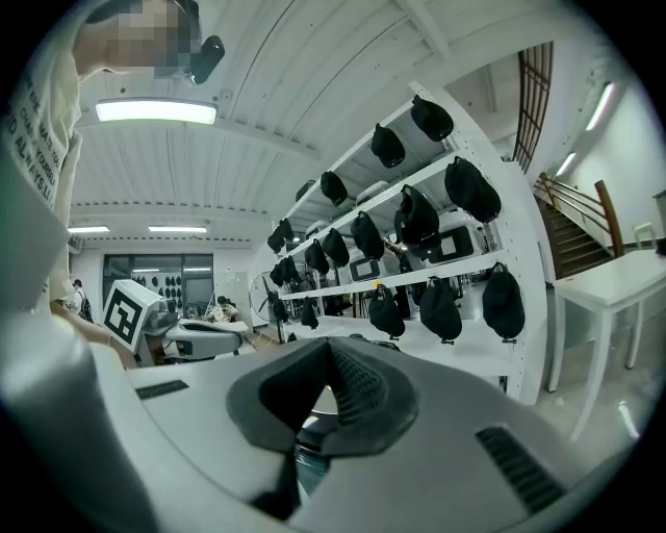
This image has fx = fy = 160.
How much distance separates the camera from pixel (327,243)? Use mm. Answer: 951 millimeters
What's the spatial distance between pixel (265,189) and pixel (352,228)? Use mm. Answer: 2431 millimeters
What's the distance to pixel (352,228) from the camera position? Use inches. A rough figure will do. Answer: 31 inches
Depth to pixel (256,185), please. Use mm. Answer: 2386 millimeters
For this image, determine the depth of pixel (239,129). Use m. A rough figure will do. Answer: 1.24 meters
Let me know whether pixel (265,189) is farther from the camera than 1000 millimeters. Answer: yes
